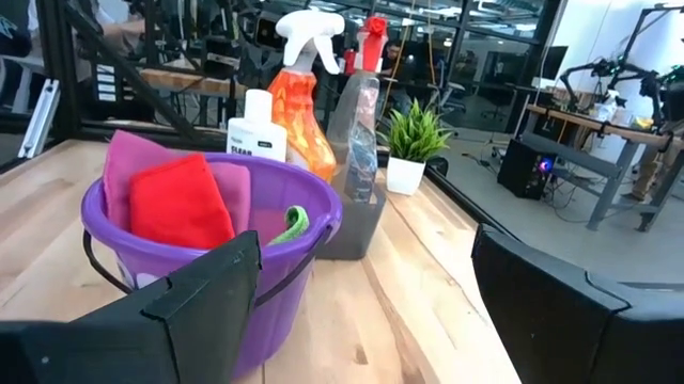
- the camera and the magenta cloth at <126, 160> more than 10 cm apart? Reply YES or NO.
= YES
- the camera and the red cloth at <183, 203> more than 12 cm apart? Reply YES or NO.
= YES
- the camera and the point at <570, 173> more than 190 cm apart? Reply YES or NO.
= YES
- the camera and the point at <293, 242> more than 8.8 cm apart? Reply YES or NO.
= YES
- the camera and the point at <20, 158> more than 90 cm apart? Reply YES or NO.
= NO
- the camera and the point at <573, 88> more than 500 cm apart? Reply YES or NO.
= NO
